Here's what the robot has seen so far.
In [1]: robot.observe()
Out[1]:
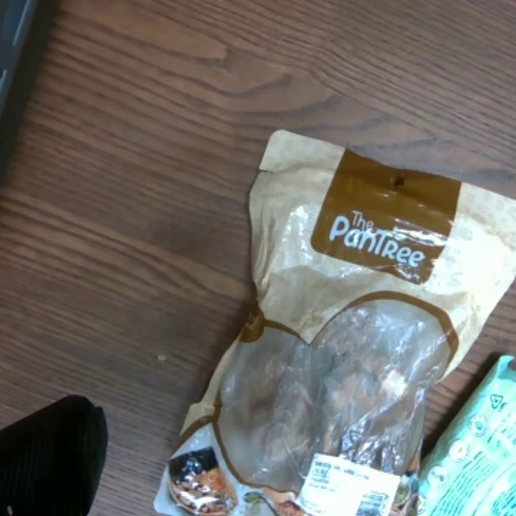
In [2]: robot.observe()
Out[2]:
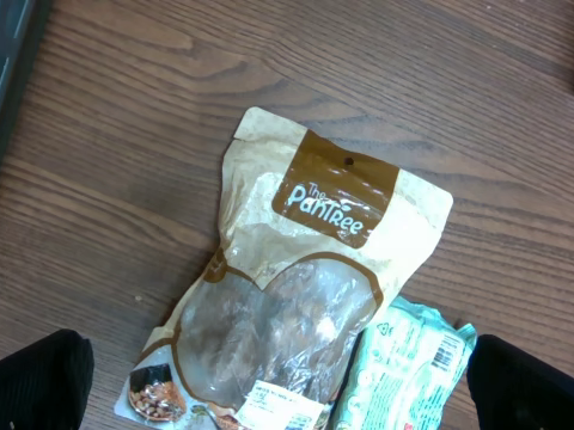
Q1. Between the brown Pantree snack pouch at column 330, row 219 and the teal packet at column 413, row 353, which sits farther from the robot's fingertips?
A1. The teal packet

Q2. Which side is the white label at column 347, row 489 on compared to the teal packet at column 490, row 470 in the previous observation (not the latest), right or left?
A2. Left

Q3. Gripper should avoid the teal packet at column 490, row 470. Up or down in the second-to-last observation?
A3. Up

